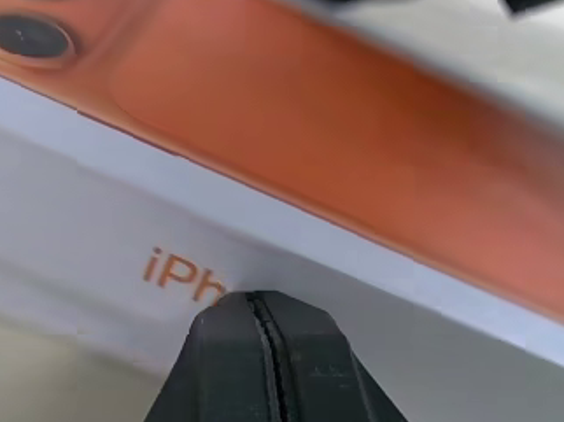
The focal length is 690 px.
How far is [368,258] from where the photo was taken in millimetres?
99

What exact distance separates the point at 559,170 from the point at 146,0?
92 millimetres

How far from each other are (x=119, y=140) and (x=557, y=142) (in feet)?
0.361

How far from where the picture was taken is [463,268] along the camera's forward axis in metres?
0.107

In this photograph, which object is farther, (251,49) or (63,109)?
(251,49)

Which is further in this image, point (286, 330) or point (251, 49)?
point (251, 49)

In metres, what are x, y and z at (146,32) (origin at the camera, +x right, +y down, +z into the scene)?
(-0.024, -0.031, 0.121)

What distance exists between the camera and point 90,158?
90 mm

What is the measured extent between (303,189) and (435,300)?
0.080 feet

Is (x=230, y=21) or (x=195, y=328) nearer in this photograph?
(x=195, y=328)

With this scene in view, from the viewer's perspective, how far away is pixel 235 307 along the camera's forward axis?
8.8 centimetres

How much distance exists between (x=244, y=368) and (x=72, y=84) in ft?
0.175

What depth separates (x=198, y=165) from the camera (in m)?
0.098

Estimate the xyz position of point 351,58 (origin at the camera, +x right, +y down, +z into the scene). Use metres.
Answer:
(0.014, -0.032, 0.151)

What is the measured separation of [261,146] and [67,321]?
4.4 centimetres

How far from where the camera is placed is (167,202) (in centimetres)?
9.1

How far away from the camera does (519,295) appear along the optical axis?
4.24 inches

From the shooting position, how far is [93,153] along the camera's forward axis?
0.299 ft

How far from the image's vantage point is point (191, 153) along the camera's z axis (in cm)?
9.9

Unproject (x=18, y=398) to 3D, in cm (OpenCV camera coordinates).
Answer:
(-4.3, 3.1, 10.7)

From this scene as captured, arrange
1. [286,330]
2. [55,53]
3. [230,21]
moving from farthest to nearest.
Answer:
[230,21] → [55,53] → [286,330]

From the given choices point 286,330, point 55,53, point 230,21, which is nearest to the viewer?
point 286,330

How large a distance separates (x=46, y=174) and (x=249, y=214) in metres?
0.028
